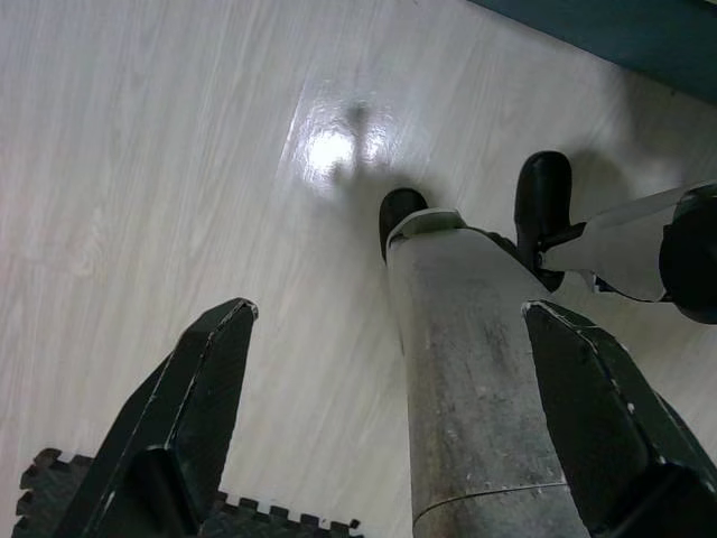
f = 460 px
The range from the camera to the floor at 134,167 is 597mm.
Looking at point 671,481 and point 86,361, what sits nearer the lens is point 671,481.
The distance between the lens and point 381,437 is 694mm.
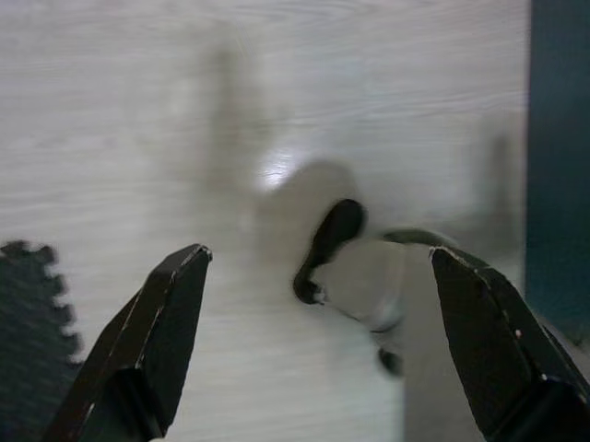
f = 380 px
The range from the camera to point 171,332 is 79mm.
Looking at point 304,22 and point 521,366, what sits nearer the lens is point 521,366.
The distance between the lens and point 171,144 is 551mm.
